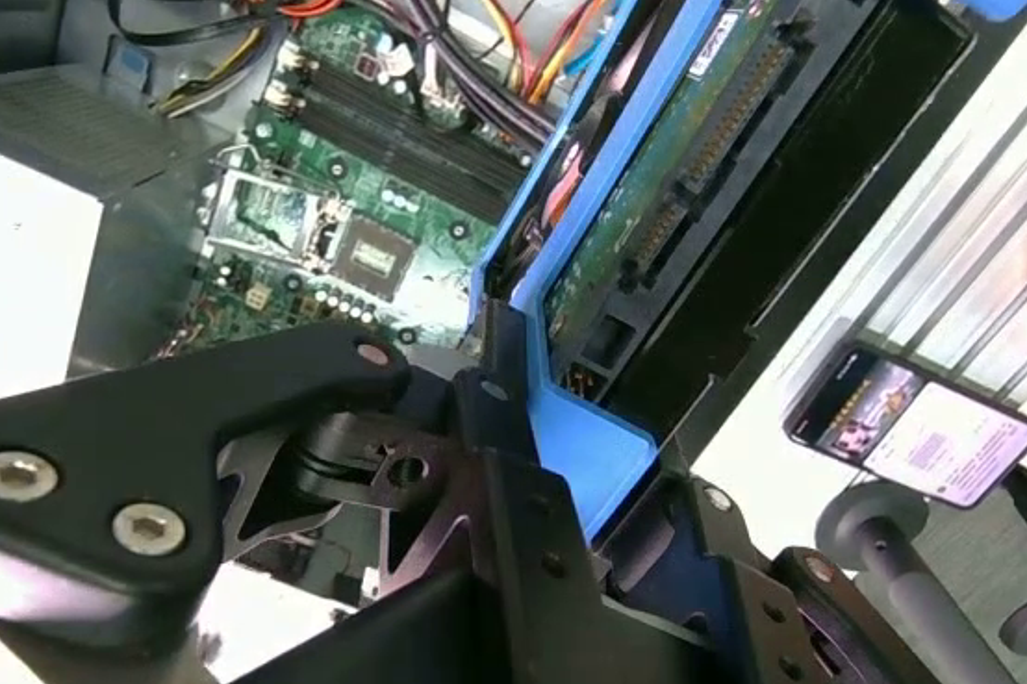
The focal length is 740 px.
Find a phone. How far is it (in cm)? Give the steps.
Pixel: (911, 419)
Edge pixels: (890, 481), (936, 376)
Apparent size = sqrt((936 - 890)^2 + (481 - 376)^2) = 115 px
True size: about 8.1 cm
Depth = focal length * true size / apparent size = 740 * 8.1 / 115 = 52.1 cm
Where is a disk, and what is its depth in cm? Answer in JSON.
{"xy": [660, 190], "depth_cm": 12.8}
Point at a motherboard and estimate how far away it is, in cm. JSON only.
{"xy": [347, 225], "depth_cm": 42.2}
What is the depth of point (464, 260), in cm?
43.3
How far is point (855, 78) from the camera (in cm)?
11.3
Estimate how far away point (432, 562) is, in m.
0.10
